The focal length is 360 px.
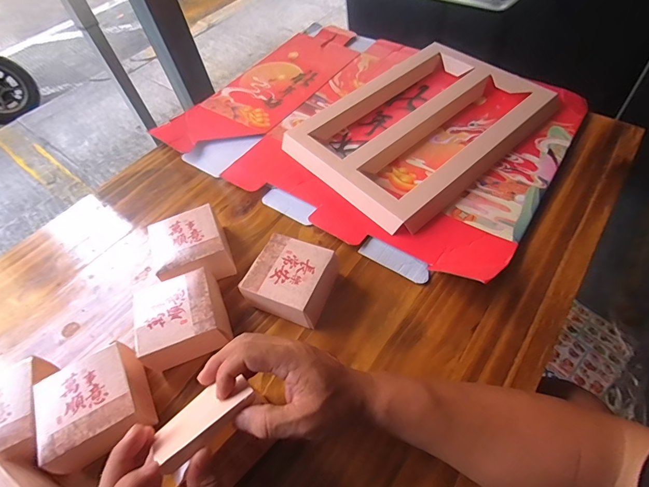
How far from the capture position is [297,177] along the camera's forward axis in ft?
1.91

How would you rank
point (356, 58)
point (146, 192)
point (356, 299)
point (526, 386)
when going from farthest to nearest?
point (356, 58) > point (146, 192) > point (356, 299) > point (526, 386)

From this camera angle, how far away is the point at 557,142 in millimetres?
567

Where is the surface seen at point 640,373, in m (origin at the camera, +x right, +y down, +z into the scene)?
(0.896, 0.368, 0.971)

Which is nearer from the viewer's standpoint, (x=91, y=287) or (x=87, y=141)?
(x=91, y=287)

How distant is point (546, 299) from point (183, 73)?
104.7cm

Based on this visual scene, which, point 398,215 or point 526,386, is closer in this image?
point 526,386

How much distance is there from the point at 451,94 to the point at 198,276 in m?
0.54

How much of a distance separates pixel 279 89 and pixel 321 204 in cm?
32.1

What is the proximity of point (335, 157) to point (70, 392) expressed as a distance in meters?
0.44

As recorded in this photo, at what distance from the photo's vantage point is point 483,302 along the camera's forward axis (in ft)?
1.44

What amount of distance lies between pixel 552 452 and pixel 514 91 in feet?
1.93

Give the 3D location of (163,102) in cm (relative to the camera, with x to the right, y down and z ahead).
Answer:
(-95.9, -85.0, 227.0)

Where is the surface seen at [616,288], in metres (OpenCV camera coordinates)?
(0.998, 0.154, 1.180)

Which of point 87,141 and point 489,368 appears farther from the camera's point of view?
point 87,141

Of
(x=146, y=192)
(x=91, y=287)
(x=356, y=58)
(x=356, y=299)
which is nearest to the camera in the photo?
(x=356, y=299)

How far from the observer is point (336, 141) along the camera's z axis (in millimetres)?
631

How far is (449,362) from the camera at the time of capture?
403 mm

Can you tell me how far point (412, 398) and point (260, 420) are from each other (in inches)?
5.05

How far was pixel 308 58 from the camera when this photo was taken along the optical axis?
0.80 m

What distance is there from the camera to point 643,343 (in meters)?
1.03

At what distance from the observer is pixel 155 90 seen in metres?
2.43

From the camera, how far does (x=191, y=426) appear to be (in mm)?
299
